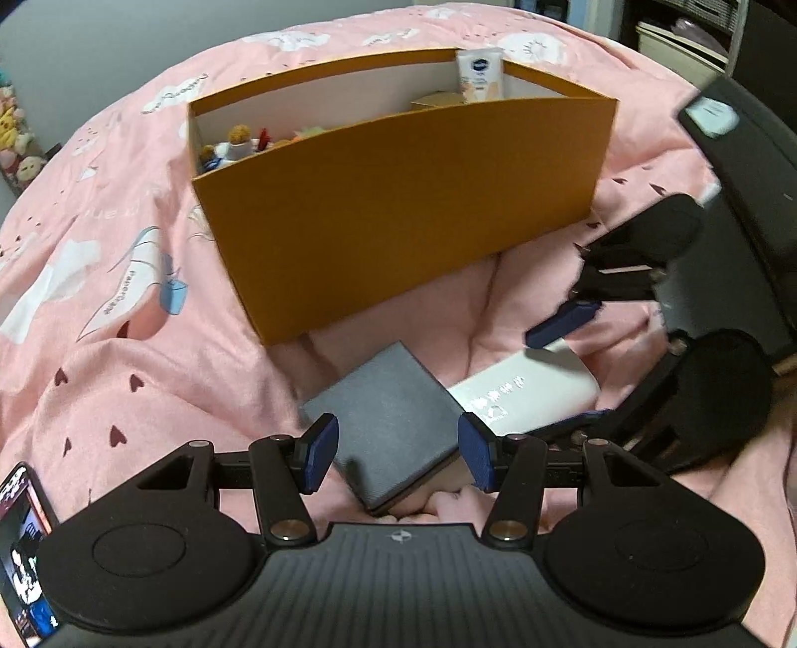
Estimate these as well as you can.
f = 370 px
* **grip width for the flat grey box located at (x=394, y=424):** 68 mm
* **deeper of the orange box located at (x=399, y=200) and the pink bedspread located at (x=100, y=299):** the pink bedspread
